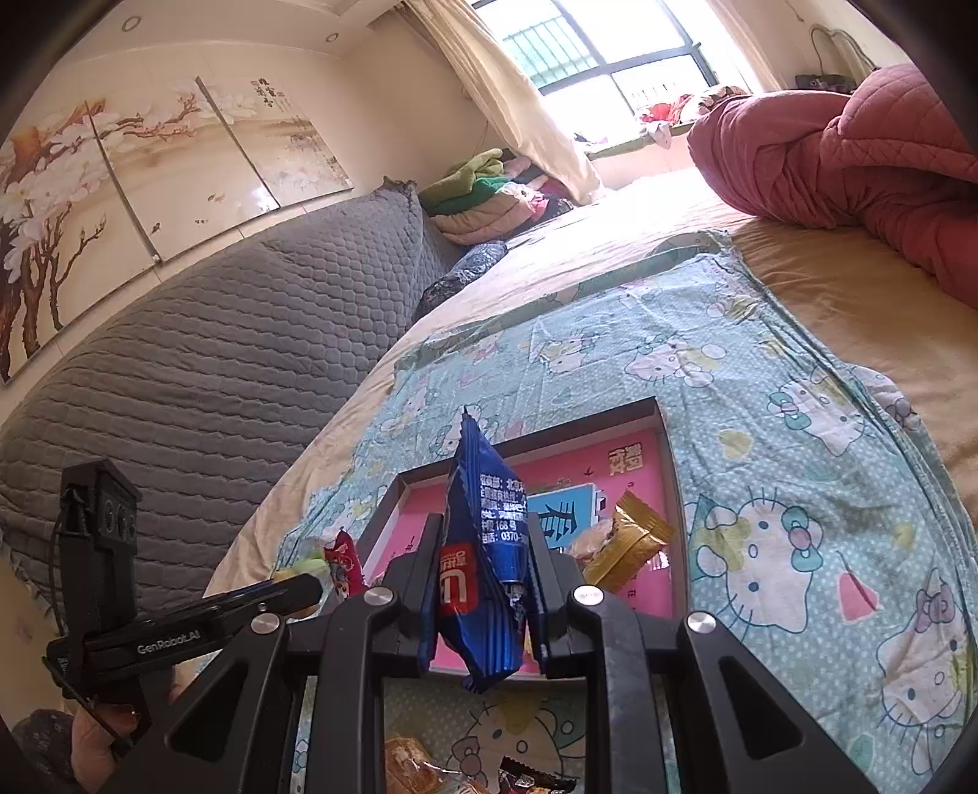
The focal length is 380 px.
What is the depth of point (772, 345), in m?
0.295
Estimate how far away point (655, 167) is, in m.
1.970
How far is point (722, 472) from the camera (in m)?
0.238
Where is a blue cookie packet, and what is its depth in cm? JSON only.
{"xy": [483, 564], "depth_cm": 7.9}
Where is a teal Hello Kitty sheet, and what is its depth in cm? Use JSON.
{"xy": [793, 506], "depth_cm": 18.3}
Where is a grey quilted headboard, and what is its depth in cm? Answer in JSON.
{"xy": [215, 378], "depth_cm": 68.1}
